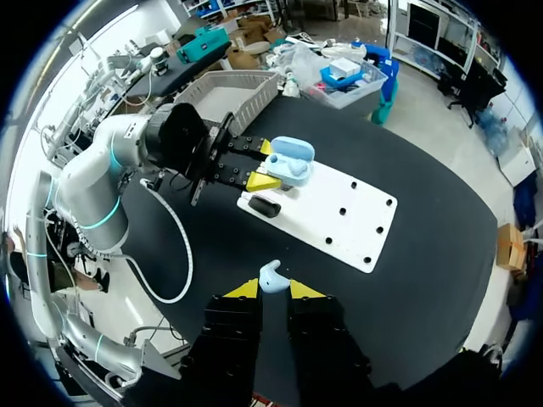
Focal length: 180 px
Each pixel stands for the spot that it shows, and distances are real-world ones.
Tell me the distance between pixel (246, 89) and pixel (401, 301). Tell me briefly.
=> Straight-line distance, pixel (246, 89) to pixel (401, 301): 0.750 meters.
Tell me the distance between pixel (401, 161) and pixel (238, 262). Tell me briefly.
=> Straight-line distance, pixel (401, 161) to pixel (238, 262): 0.426 meters.
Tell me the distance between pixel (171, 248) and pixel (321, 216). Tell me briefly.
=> Straight-line distance, pixel (171, 248) to pixel (321, 216): 0.357 meters.
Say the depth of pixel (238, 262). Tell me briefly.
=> The camera's distance to pixel (238, 262) comes out to 0.340 meters.
